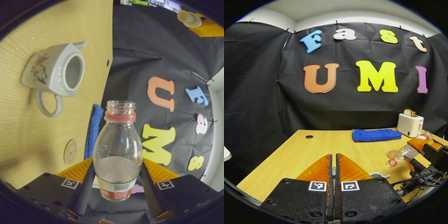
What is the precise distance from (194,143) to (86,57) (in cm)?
115.7

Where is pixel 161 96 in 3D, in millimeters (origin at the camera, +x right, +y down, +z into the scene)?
(421, -153, 767)

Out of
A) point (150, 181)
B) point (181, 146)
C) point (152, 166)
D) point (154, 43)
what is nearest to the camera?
point (150, 181)

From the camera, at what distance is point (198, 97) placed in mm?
835

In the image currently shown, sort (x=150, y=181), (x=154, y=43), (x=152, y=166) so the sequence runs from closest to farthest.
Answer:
(x=150, y=181), (x=152, y=166), (x=154, y=43)

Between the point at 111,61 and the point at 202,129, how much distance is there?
4.020 ft

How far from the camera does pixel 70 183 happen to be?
0.196 feet

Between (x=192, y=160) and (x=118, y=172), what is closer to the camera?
(x=118, y=172)

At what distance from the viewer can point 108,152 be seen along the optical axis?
0.293 feet

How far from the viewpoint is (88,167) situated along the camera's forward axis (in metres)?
0.10

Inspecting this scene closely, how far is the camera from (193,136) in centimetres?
72.0

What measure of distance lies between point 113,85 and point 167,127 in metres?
0.58

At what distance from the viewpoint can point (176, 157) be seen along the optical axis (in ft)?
2.18

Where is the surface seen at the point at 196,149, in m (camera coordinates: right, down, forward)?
(0.880, 0.445, 0.692)

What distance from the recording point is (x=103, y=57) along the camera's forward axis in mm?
466

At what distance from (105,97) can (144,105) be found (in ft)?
0.99

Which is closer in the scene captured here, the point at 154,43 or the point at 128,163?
the point at 128,163

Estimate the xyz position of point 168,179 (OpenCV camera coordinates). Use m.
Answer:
(0.053, 0.075, 0.063)

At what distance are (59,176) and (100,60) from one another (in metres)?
0.50

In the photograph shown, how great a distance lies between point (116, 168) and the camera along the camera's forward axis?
85 mm

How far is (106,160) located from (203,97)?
1.42 m

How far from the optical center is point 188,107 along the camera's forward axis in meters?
0.78
